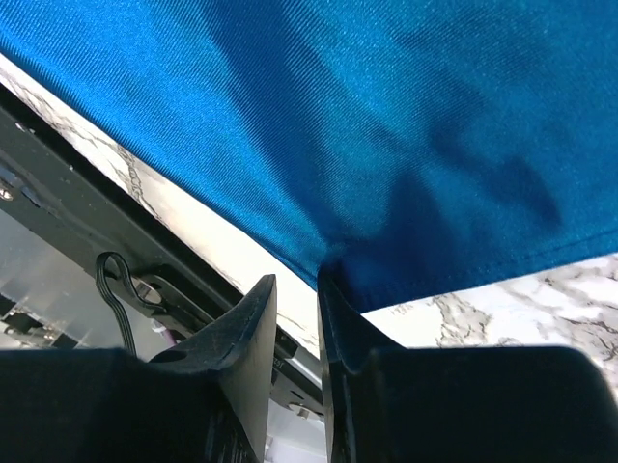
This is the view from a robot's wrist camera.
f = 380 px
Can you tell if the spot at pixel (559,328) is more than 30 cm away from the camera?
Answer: no
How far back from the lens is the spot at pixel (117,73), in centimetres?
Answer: 11.0 cm
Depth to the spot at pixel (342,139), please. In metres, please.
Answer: 0.101 m
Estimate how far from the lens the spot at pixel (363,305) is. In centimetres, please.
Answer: 14.8 cm
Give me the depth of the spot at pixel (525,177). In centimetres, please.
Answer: 8.9 cm
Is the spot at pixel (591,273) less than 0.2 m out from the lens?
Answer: yes
